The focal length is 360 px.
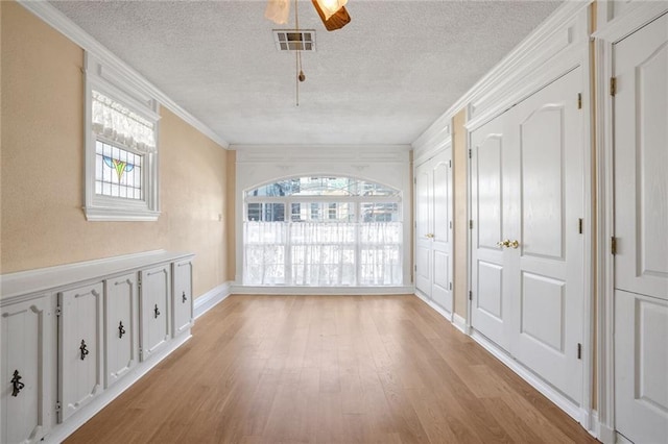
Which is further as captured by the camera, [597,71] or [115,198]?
[115,198]

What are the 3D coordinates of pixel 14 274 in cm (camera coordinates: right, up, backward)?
(-188, -31, -212)

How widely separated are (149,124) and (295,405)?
10.2 ft

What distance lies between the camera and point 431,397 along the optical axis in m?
2.57

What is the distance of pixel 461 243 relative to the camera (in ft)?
13.9

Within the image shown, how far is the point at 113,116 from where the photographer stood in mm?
3139

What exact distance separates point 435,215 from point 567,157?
113 inches

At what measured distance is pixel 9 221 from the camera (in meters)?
2.14

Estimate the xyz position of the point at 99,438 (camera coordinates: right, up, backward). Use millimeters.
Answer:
(-1358, -1255, -2096)

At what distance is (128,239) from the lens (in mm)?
3379

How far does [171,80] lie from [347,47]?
72.5 inches

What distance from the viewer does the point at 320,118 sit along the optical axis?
189 inches

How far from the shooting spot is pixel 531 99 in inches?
111

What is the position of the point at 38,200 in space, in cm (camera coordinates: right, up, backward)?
(-192, 14, -235)

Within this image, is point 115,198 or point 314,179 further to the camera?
point 314,179

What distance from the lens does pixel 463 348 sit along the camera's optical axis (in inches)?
142

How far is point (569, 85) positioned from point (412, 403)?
2378 mm

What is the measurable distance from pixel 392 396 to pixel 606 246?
5.47ft

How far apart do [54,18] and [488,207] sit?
3755 mm

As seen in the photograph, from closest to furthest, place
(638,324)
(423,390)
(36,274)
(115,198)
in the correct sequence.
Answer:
(638,324) < (36,274) < (423,390) < (115,198)

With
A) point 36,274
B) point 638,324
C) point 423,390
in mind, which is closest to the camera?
point 638,324

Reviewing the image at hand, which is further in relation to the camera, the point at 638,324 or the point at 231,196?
the point at 231,196

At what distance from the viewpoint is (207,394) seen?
2627 millimetres
